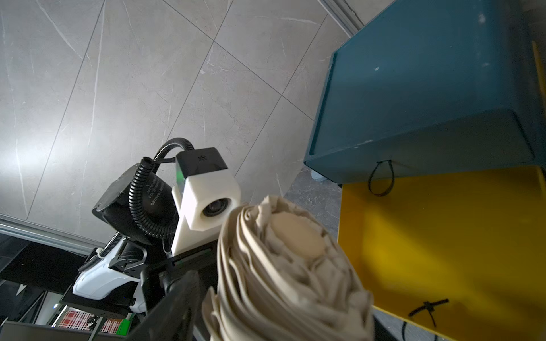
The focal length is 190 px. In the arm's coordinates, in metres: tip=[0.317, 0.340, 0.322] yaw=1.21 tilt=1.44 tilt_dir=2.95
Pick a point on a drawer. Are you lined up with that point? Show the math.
Drawer: pixel (443, 236)
Where the gripper would land if lowered straight down: (375, 319)
Offset right in the image ≈ 0.047 m
Offset up in the image ≈ 0.095 m
Image right, in the arm's axes = (cos(yaw), sin(yaw)) = (cos(1.21), sin(1.21)) = (0.353, 0.936)
Image up, in the arm's axes = (-sin(yaw), cos(yaw)) = (-0.936, 0.353)
Move = offset right × image right + offset up × image up = 0.047 × (0.353, 0.936) + 0.095 × (-0.936, 0.353) = (-0.072, 0.078) m
Goal = tip + move = (0.317, 0.340) + (-0.072, 0.078) = (0.245, 0.418) m
Length of the move = √((-0.072)² + 0.078²) = 0.106 m
Lined up (within 0.02 m)? 0.106 ≥ 0.02, so no
